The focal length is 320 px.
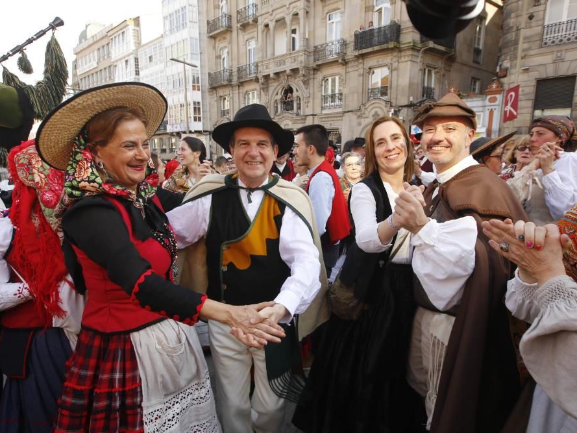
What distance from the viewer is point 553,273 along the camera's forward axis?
1.08 metres

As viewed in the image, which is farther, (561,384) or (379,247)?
(379,247)

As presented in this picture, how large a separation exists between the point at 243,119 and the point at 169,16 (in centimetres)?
3497

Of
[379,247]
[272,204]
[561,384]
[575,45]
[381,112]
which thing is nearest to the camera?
[561,384]

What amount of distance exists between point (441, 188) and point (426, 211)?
0.54ft

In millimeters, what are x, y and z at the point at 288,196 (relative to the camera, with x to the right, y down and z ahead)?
(3, -141, 2238)

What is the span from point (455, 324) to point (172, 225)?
1806mm

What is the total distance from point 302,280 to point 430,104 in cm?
133

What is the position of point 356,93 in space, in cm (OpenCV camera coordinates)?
(398, -715, 1828)

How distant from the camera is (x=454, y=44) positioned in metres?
17.1

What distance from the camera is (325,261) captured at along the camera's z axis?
4.26 meters

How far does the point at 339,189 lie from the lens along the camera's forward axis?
407cm

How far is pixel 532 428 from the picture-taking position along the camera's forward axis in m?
1.30

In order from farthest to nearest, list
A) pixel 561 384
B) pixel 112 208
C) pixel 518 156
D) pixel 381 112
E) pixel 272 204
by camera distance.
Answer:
pixel 381 112, pixel 518 156, pixel 272 204, pixel 112 208, pixel 561 384

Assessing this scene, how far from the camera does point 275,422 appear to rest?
7.26ft

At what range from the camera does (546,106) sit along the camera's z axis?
38.0 feet

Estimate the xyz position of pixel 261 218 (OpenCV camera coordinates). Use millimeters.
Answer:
(-177, 13, 2155)

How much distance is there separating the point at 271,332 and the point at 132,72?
42936 millimetres

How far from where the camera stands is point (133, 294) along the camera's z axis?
4.54ft

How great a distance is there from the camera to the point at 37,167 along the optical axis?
5.66 feet

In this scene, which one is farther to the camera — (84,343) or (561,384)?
(84,343)

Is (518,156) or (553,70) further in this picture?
(553,70)

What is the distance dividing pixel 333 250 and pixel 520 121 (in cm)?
1230
